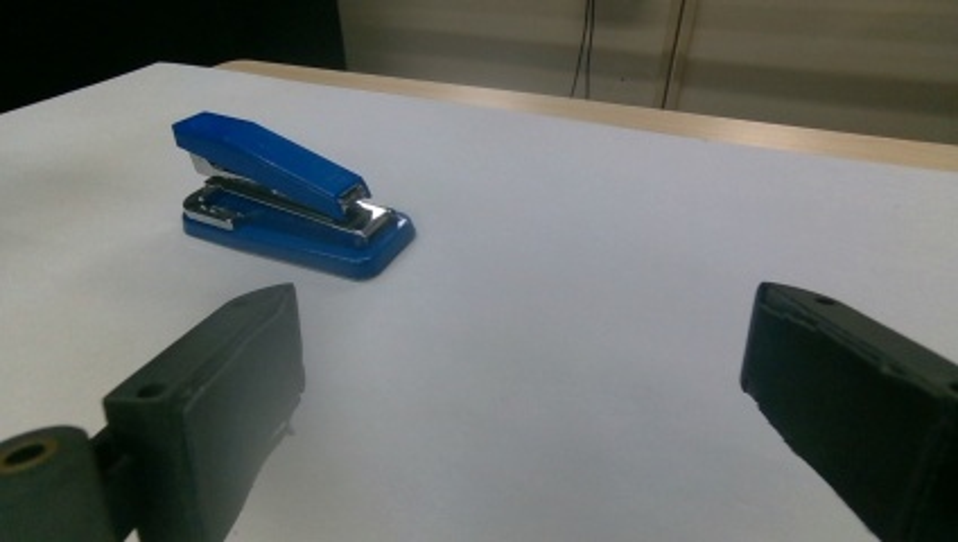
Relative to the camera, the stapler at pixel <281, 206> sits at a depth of 0.25 metres.
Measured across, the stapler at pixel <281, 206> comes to 0.06 metres.
